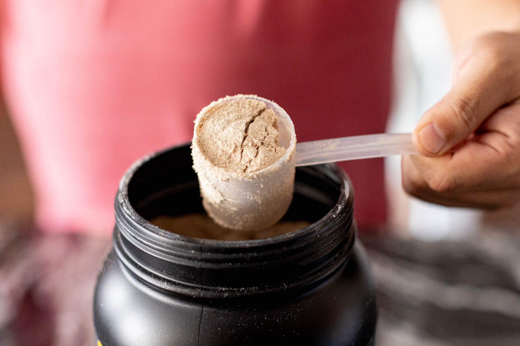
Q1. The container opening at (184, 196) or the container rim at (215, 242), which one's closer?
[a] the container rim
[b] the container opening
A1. a

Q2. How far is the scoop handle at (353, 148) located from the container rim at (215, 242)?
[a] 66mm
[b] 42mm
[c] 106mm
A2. c

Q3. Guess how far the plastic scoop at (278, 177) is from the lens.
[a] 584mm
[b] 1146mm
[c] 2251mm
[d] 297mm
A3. d

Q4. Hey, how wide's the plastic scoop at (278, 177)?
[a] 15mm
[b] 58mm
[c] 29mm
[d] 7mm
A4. b

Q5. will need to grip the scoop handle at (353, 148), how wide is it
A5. 12mm

